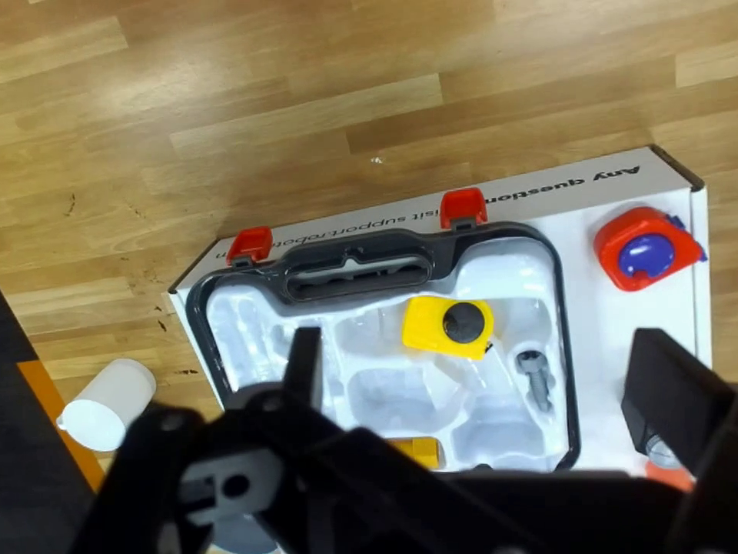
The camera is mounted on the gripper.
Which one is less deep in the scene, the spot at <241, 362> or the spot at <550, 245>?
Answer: The spot at <550, 245>.
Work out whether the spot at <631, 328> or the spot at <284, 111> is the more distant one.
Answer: The spot at <284, 111>.
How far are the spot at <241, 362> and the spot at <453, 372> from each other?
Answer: About 17 cm.
